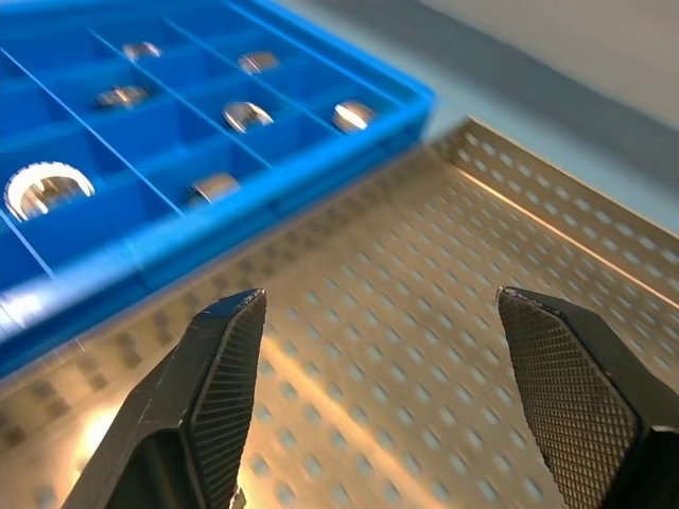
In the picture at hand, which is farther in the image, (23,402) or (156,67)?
(156,67)

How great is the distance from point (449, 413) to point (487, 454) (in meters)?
0.025

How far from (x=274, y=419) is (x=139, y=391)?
142 millimetres

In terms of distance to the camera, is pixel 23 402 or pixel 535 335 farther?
pixel 23 402

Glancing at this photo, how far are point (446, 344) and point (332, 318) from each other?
0.066 m

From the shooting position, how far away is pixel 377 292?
0.253 meters

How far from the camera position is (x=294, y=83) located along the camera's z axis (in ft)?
1.150

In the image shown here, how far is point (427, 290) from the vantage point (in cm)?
26.2

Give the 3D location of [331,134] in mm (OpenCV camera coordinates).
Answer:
(-2, -82, 286)

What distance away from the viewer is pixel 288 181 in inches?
8.73

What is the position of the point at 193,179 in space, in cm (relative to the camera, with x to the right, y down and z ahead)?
(-8.7, -4.6, 25.8)

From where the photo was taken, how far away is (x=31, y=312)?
150 millimetres

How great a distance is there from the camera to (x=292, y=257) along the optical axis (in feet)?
0.829

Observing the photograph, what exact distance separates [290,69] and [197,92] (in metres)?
0.083

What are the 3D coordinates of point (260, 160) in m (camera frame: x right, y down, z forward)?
(-0.044, -0.056, 0.250)

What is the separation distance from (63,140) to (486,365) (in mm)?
277

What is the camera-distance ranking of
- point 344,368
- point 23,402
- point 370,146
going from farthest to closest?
point 370,146
point 344,368
point 23,402

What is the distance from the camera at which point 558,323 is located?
0.077m

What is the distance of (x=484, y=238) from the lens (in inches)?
11.92

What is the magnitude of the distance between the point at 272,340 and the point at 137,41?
0.292 meters

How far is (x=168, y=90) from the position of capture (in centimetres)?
29.4

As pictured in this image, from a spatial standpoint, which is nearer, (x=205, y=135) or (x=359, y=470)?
(x=359, y=470)

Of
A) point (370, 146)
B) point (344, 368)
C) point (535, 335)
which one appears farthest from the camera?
point (370, 146)
